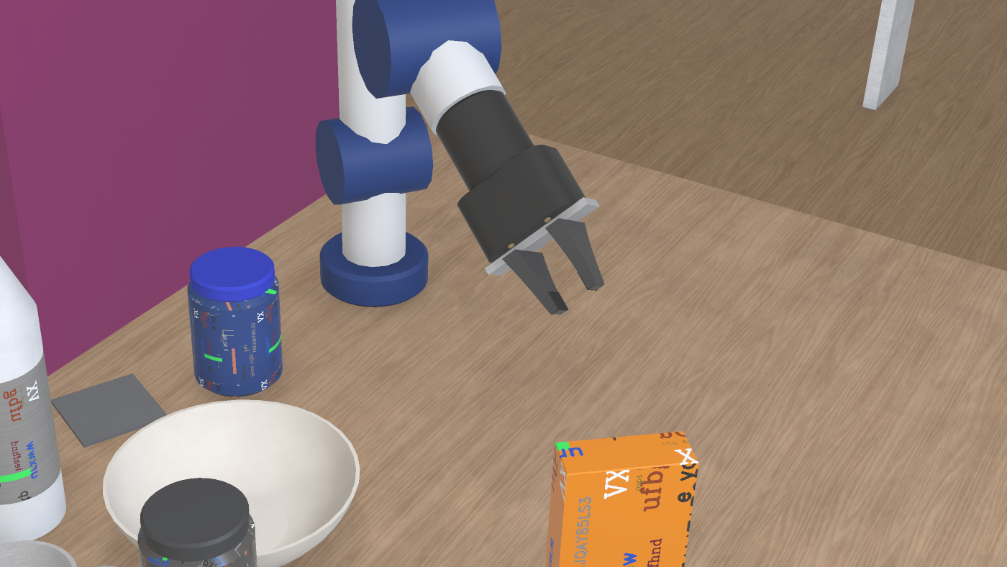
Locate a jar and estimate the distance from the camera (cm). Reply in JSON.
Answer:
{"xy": [235, 321], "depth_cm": 125.4}

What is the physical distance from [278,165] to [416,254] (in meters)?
1.019

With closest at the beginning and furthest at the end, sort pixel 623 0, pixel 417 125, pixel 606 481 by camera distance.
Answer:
pixel 606 481
pixel 417 125
pixel 623 0

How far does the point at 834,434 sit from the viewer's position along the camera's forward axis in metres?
1.292

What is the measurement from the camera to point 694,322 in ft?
4.719

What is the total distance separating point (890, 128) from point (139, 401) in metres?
2.853

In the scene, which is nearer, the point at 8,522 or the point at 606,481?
the point at 606,481

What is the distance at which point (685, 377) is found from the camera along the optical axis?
1357 mm

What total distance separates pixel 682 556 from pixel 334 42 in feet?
5.250

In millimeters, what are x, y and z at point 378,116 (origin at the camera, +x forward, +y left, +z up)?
(1355, 116, 155)

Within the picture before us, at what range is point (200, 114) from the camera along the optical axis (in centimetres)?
220.4

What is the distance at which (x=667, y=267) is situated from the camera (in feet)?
5.013

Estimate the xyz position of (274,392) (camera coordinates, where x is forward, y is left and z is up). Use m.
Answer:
(1.310, 0.205, -0.098)

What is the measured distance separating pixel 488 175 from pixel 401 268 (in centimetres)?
39.1

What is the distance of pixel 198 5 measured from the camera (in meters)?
2.126

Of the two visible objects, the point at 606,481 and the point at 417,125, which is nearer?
the point at 606,481

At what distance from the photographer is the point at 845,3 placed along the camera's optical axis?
4.540 meters

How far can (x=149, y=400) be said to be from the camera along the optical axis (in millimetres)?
1288
